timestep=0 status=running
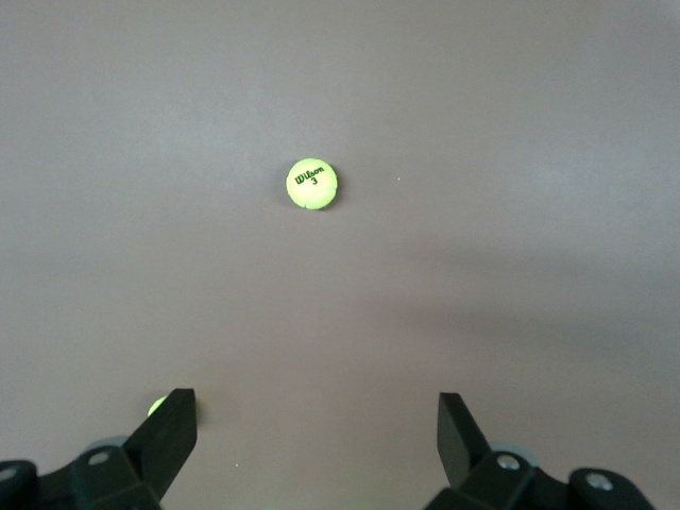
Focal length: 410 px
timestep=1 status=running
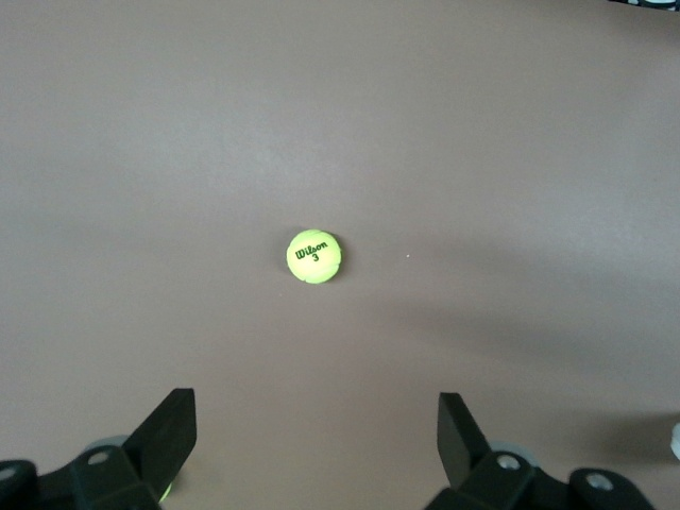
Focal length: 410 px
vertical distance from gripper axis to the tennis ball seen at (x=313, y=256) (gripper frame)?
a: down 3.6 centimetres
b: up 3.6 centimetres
b
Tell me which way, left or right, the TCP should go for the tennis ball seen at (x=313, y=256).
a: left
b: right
a
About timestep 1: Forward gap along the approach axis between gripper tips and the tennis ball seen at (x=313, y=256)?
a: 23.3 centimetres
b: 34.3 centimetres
b
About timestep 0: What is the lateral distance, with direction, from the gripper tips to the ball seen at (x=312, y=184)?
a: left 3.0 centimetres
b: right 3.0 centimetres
a
